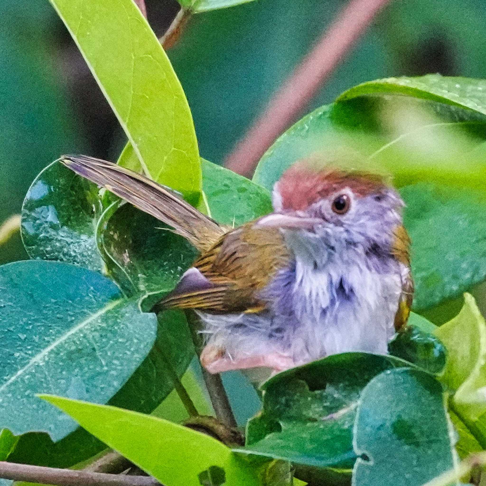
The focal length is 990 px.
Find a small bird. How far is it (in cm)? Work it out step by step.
Position in the image: (286, 267)
Edge pixels: (62, 160), (412, 291)
Apparent span = √((412 - 62)² + (291 - 160)²) = 374 px
Real span ≈ 7.8 cm
Distance from the camera = focal length · real span / apparent span = 990 · 7.8 / 374 = 20.6 cm
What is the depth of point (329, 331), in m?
0.201
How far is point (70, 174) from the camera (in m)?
0.209
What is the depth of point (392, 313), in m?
0.206
